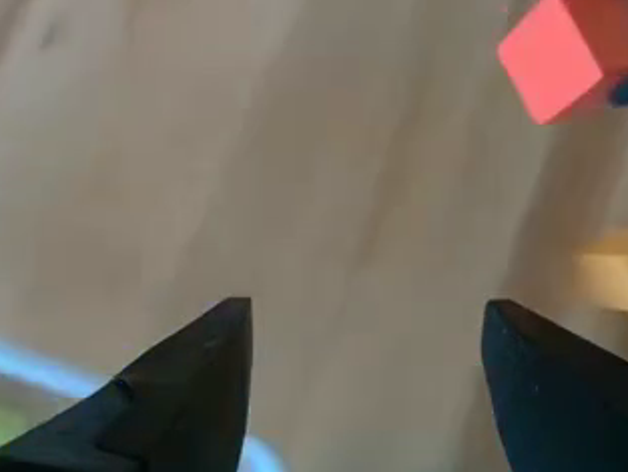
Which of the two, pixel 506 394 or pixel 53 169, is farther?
pixel 53 169

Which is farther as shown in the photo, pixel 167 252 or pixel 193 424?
pixel 167 252

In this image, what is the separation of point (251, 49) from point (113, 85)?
57 mm

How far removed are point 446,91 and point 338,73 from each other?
0.05 m

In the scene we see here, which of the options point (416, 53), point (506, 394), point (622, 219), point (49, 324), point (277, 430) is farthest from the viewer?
point (622, 219)

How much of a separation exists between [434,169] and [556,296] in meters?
0.09

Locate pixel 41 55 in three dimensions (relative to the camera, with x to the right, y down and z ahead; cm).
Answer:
(-10.0, -6.6, 23.6)

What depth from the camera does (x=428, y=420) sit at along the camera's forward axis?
282 millimetres

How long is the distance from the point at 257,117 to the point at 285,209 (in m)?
0.04

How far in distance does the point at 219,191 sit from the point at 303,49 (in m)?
0.07

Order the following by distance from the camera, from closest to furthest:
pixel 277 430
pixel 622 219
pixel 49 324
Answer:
pixel 49 324 < pixel 277 430 < pixel 622 219

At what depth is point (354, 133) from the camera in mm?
274

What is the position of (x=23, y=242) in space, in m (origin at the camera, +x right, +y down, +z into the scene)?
(-0.104, 0.002, 0.232)

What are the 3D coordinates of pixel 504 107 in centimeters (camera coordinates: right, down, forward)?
(8.8, -6.0, 29.9)

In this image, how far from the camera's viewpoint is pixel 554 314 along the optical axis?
304 mm

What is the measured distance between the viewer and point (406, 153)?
0.28 metres

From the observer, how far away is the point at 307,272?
0.874 feet

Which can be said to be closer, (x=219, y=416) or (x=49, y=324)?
(x=219, y=416)

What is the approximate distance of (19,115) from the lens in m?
0.23

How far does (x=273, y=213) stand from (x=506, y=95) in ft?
0.41

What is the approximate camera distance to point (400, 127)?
0.28 m

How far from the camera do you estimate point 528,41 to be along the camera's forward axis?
19.8cm

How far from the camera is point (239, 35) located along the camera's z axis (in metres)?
0.26
